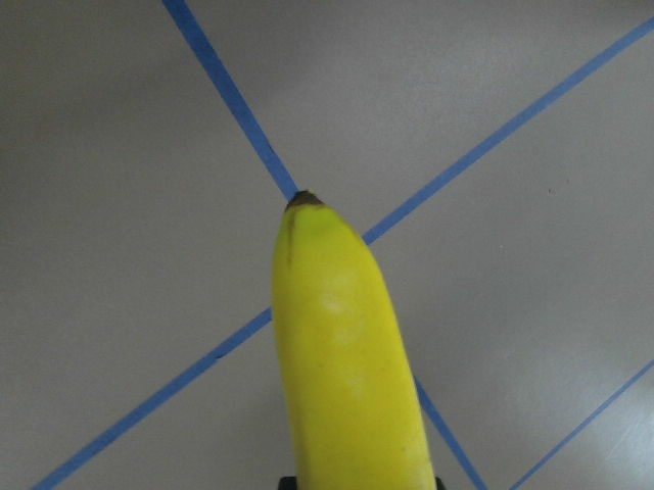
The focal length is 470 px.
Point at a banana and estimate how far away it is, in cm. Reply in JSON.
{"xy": [355, 418], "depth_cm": 11.5}
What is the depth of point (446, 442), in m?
0.46
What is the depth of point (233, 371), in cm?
33.1
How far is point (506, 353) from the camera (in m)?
0.45
